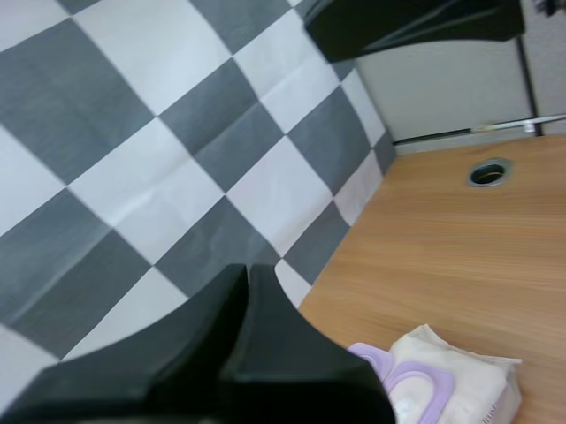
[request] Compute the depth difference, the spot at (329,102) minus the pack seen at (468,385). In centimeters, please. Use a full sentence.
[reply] The depth gap between the pack seen at (468,385) and the farther spot at (329,102) is 42.2 centimetres.
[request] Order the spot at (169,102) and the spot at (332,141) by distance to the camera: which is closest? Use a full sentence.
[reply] In this photo, of the spot at (169,102) and the spot at (332,141), the one closer to the camera is the spot at (169,102).
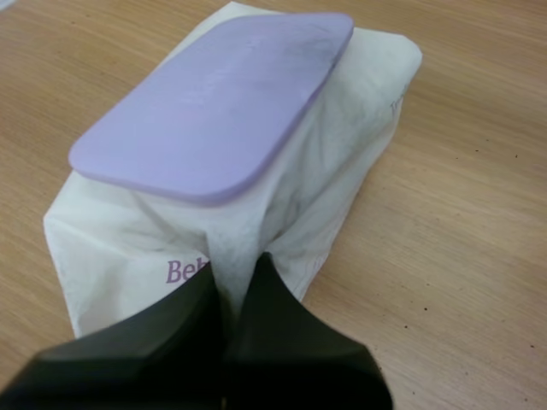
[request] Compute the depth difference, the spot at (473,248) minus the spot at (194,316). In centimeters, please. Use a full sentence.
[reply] The depth gap between the spot at (194,316) and the farther spot at (473,248) is 10.3 centimetres.
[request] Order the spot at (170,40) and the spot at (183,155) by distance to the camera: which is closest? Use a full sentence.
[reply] In this photo, of the spot at (170,40) and the spot at (183,155), the one closer to the camera is the spot at (183,155).
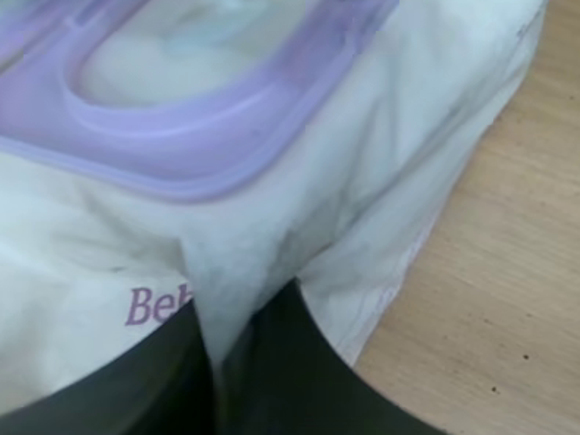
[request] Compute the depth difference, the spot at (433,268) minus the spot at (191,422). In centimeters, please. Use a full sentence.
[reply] The depth gap between the spot at (191,422) and the farther spot at (433,268) is 9.6 centimetres.
